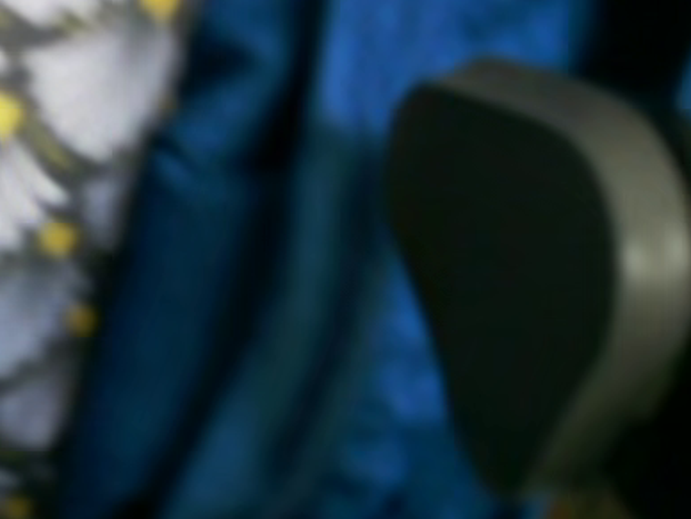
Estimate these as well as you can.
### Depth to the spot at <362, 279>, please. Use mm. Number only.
149

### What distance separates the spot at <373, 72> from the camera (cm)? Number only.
14

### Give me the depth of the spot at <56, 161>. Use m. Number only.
0.13

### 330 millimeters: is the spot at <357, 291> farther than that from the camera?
no

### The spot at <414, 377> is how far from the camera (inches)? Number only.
6

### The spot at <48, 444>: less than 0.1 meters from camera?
no

